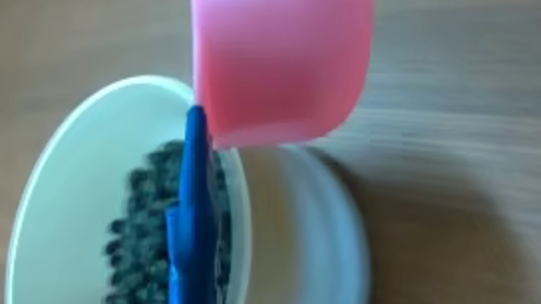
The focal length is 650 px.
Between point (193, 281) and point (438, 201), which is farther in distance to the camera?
point (438, 201)

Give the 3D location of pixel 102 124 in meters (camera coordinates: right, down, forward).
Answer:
(-0.088, -0.015, 0.330)

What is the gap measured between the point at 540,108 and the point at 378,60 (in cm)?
8.6

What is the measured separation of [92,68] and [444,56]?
1.000 ft

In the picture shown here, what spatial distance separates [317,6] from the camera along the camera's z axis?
0.399 feet

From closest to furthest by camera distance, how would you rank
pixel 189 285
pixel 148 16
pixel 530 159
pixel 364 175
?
pixel 189 285, pixel 530 159, pixel 364 175, pixel 148 16

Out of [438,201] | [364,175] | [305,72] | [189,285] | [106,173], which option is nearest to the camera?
[189,285]

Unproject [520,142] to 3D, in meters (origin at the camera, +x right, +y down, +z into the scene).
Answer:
(0.105, -0.005, 0.287)

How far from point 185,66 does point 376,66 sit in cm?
15.1

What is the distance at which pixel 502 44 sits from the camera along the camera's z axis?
0.988 feet

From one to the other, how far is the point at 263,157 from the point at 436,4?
0.12 meters

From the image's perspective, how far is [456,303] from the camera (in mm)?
290

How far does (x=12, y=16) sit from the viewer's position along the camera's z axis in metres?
0.64

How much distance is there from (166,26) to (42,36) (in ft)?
0.60

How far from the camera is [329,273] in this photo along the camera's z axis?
29.7 cm

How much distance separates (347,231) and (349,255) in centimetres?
1.1

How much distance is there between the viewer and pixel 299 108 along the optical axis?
12.9 centimetres

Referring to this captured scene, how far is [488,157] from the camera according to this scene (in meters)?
0.29

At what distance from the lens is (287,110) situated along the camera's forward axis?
12.9 centimetres

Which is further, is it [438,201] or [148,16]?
[148,16]

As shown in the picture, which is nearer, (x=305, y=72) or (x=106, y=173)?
(x=305, y=72)

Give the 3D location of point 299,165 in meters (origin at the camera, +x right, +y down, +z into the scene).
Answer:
(0.013, 0.006, 0.318)

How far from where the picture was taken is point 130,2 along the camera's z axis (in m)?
0.50
